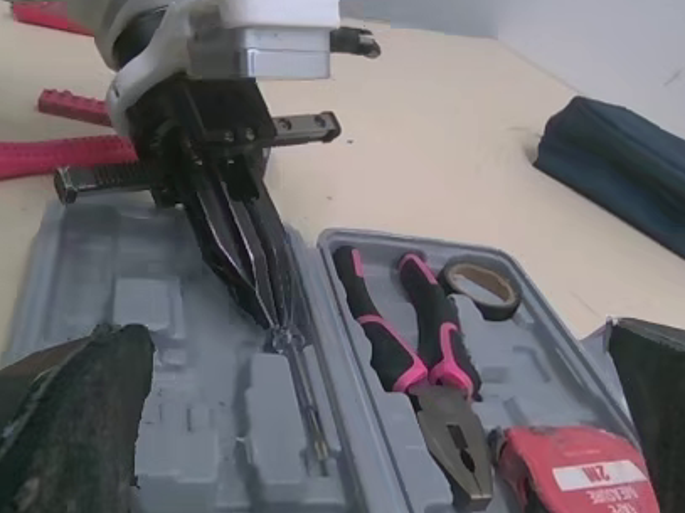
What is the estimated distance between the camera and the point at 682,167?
52.9 cm

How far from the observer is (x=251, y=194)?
281mm

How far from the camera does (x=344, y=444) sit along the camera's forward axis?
22.4cm

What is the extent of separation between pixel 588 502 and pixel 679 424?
164mm

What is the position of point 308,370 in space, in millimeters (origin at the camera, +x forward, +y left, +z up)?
(251, 13, -44)

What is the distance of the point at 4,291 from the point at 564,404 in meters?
0.237

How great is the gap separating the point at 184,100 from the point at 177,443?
0.134 m

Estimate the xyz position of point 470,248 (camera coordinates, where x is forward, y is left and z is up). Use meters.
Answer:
(0.374, -0.072, 0.004)

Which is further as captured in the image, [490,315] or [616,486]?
[490,315]

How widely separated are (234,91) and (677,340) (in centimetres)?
22.4

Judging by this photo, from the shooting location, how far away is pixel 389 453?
22.7 cm

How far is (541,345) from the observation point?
321 mm

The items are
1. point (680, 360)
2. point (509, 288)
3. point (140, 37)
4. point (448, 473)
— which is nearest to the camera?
point (680, 360)

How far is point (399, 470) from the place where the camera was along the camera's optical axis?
0.219 meters

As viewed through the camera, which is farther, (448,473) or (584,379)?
(584,379)

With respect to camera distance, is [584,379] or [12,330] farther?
[584,379]

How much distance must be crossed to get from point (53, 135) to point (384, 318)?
8.98 inches

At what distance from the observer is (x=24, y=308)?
9.50 inches

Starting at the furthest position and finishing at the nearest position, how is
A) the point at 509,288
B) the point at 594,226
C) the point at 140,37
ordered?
the point at 594,226 → the point at 509,288 → the point at 140,37

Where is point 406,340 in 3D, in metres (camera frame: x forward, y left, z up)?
(0.293, -0.028, -0.038)

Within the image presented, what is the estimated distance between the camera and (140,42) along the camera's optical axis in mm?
290

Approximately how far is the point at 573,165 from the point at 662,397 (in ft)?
1.710

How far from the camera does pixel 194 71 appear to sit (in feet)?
0.809
